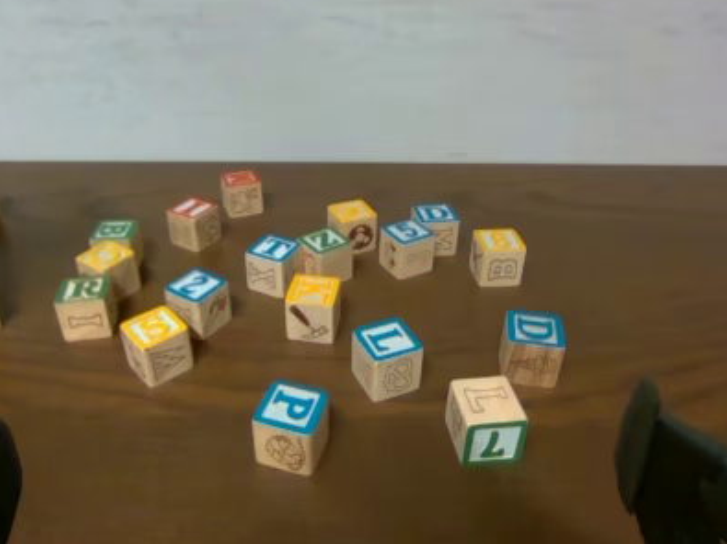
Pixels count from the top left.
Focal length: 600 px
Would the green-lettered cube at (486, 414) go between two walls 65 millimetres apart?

Yes

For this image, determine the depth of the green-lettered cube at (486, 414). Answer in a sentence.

In this image, the depth of the green-lettered cube at (486, 414) is roughly 284 millimetres.

